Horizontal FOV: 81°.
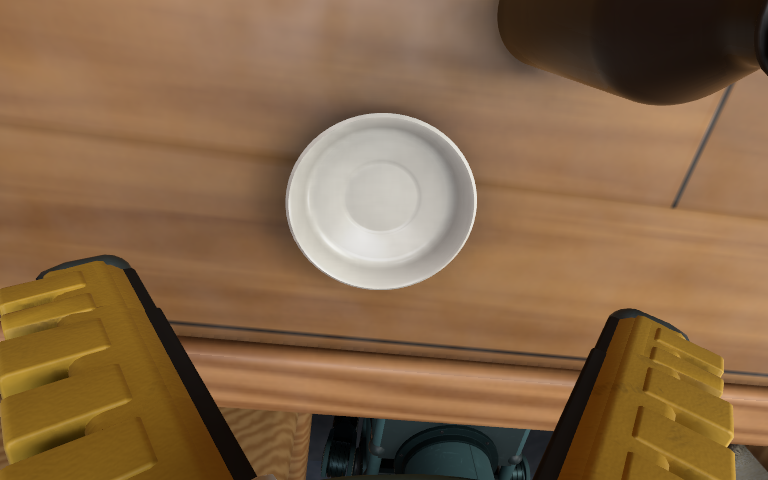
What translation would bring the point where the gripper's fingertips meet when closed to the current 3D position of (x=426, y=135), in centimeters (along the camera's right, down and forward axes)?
(2.5, -8.1, 13.1)

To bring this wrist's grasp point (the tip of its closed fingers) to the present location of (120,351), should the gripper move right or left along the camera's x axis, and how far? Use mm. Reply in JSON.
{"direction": "left", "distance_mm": 42}

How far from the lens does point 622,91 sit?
0.14 meters

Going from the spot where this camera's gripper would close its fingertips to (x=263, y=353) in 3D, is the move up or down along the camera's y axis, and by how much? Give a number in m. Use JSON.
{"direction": "down", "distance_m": 0.058}

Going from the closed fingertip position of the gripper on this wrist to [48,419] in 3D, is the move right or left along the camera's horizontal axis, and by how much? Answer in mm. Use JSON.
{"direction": "left", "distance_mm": 43}

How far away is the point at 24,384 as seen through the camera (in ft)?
0.23

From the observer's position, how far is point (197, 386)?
0.242 feet

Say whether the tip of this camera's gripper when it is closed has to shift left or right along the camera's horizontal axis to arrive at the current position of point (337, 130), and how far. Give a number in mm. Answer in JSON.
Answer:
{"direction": "left", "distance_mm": 22}

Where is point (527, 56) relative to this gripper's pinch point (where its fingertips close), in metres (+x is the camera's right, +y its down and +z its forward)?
(0.070, -0.111, 0.099)

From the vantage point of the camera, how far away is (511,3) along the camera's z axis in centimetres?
21.2

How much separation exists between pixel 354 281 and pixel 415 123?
104 millimetres

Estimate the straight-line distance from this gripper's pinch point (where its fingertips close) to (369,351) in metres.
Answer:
0.23

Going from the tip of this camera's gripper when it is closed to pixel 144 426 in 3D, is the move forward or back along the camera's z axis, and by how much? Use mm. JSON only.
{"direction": "back", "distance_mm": 53}

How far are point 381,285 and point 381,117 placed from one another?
0.343 feet

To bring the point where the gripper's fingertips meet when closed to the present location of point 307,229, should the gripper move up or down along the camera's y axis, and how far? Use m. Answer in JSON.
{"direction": "up", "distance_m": 0.030}

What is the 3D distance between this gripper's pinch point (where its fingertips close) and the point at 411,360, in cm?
23.2

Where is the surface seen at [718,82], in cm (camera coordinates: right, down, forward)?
(9.2, -4.3, 12.4)

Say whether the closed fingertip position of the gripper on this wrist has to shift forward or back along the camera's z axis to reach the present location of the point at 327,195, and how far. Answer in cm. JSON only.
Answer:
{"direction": "forward", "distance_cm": 15.6}

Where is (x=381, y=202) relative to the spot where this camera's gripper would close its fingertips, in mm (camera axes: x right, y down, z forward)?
(1, -47, 162)

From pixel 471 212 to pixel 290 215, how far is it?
105 mm
